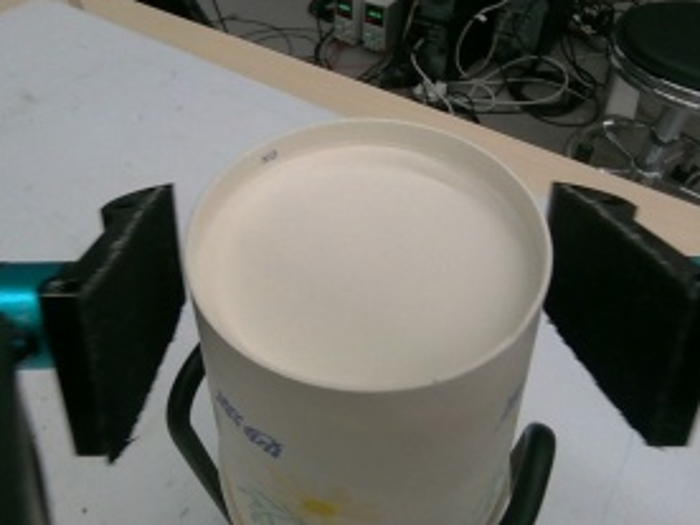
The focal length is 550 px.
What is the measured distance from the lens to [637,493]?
0.249 metres

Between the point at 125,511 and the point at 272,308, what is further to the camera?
the point at 125,511

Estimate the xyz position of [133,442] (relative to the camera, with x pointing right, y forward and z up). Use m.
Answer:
(-0.103, 0.257, -0.086)

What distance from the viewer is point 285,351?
81 mm

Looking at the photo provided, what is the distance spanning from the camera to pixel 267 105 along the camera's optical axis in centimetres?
44.1

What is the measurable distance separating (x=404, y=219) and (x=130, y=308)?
4.7 centimetres

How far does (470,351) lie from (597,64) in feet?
6.306

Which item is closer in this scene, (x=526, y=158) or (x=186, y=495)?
(x=186, y=495)

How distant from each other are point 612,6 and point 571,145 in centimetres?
73.7

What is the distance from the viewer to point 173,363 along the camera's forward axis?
285 mm

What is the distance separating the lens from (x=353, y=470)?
0.273 feet

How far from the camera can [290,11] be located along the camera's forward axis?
201.4 centimetres

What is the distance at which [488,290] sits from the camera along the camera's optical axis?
87mm

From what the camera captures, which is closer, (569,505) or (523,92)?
(569,505)

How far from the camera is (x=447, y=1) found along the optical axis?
148.1 centimetres

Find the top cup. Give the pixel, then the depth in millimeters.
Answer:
(369,237), 94 millimeters

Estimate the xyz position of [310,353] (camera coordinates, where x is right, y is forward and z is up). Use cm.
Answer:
(-0.6, 8.0, -1.3)
